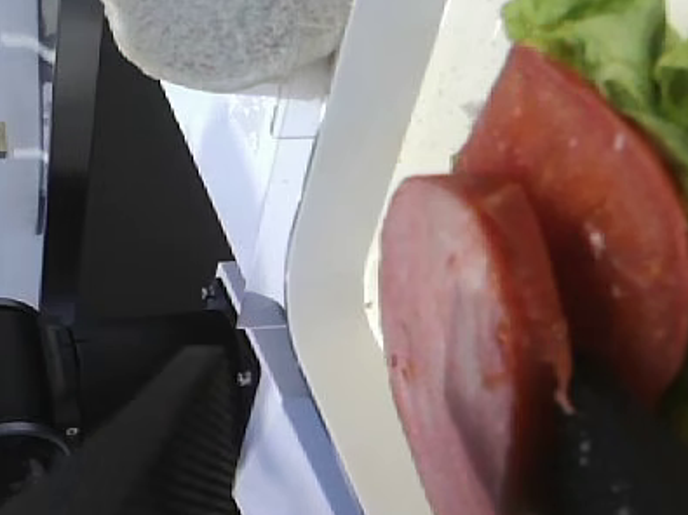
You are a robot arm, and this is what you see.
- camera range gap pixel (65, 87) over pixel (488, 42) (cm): 58.7
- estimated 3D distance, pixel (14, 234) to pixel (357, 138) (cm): 158.2
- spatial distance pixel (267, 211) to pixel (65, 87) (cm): 50.1
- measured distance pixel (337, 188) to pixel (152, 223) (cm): 66.3
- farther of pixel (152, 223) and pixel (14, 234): pixel (14, 234)
